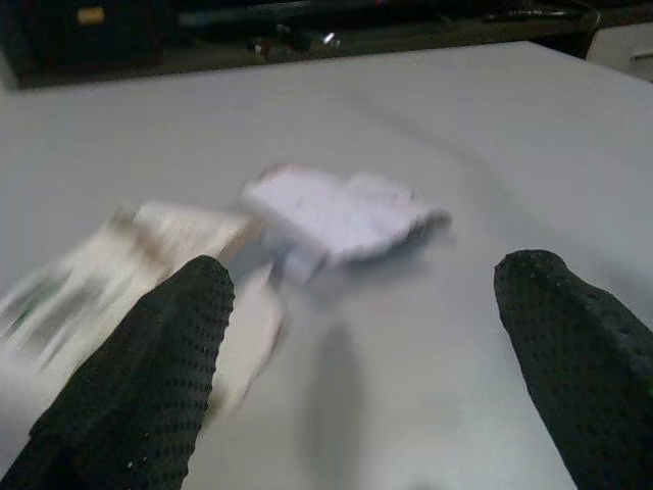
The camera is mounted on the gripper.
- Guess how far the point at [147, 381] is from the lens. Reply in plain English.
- The point at [147, 381] sits about 6.1 cm away.
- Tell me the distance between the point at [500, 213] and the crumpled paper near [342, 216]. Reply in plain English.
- Roughly 10.2 cm.
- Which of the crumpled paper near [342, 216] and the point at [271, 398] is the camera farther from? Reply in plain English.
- The crumpled paper near [342, 216] is further.
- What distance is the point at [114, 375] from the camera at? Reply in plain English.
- The depth is 6.0 cm.
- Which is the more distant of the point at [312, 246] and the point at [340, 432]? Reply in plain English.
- It would be the point at [312, 246].
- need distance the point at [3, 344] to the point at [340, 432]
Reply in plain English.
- Around 12.5 cm.
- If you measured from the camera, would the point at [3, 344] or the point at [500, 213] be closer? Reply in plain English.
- That would be the point at [3, 344].
